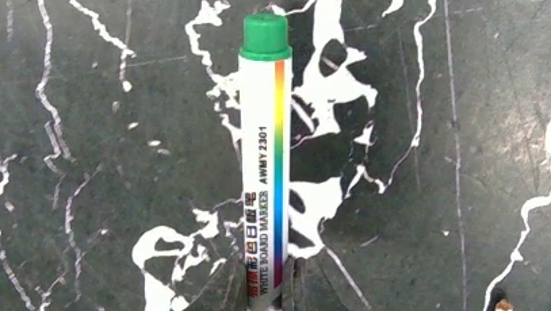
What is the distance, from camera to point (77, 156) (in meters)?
0.180

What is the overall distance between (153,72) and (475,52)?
84mm

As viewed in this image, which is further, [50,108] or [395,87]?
[50,108]

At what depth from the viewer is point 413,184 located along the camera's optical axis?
0.521 feet

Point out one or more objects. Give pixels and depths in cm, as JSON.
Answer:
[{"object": "white-barrelled pen", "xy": [266, 183], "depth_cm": 13.0}]

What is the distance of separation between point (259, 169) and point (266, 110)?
0.014 metres

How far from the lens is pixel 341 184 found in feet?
0.537

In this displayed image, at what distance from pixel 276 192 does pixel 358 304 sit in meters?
0.066

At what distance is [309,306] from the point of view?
10.4cm

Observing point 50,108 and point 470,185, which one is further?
point 50,108

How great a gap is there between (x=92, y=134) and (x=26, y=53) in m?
0.028

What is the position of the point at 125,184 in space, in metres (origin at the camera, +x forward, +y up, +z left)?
(0.181, -0.009, 0.046)

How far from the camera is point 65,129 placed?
0.581ft

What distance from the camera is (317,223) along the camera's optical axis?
0.171 m

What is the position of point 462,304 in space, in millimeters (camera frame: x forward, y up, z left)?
(170, -45, -56)

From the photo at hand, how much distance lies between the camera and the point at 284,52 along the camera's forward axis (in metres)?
0.118

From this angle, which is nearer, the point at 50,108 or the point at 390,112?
the point at 390,112

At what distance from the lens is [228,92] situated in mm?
161
